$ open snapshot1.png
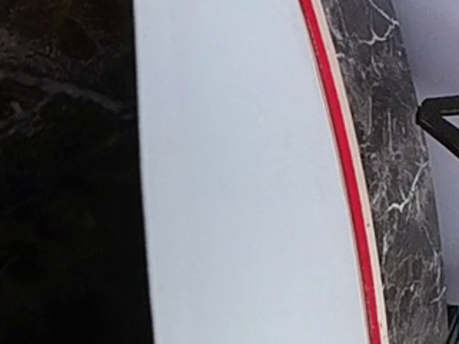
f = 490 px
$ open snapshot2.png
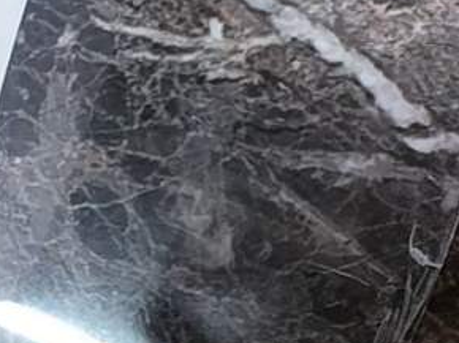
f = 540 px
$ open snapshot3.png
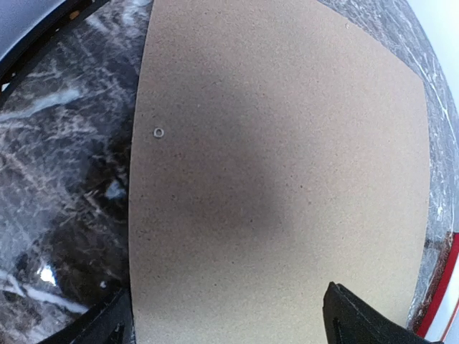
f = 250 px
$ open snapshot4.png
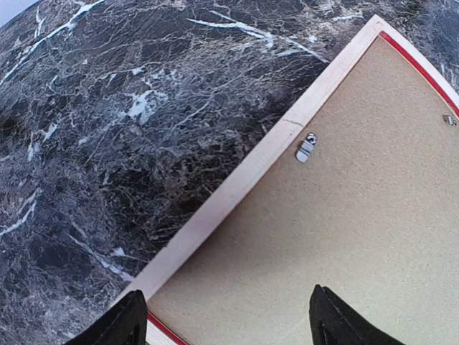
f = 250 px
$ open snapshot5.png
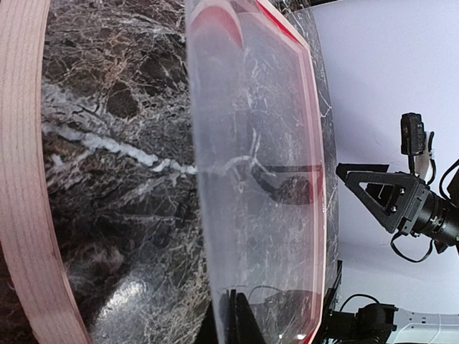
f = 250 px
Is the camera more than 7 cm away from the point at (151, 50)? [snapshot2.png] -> yes
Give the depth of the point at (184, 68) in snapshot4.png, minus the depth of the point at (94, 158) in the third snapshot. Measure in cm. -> 9.4 cm
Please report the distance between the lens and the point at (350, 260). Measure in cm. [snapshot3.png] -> about 14.6 cm
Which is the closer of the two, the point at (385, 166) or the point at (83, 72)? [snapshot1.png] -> the point at (83, 72)
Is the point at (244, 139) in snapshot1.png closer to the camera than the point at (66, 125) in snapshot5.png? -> no
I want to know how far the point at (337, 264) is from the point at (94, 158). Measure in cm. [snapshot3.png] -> about 15.2 cm
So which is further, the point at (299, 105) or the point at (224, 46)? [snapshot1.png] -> the point at (299, 105)
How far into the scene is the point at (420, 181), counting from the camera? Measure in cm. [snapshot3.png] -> about 20.0 cm
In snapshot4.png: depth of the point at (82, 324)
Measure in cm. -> about 15.4 cm
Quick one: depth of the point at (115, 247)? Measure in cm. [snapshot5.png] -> about 9.4 cm
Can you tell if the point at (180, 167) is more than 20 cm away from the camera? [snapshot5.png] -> no
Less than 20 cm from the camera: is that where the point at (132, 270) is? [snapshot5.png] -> yes
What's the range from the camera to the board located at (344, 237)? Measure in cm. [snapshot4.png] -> about 15.0 cm
